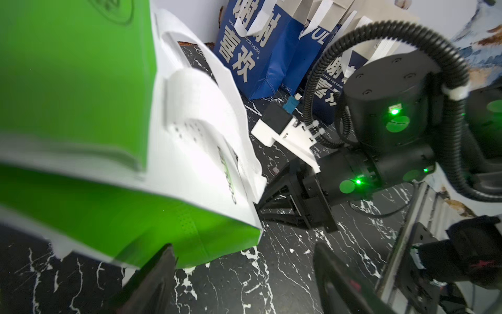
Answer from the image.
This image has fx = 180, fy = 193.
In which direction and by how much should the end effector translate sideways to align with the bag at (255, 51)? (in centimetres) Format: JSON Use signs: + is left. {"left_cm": -2.2}
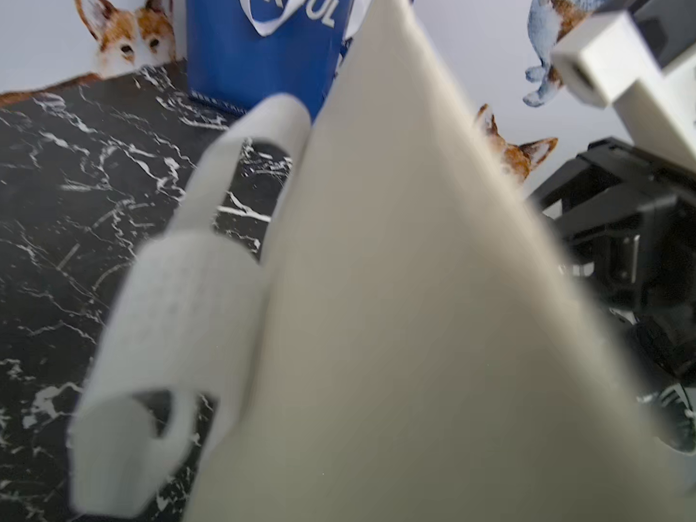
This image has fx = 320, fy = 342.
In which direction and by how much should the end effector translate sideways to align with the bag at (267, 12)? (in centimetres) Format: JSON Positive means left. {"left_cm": 12.0}
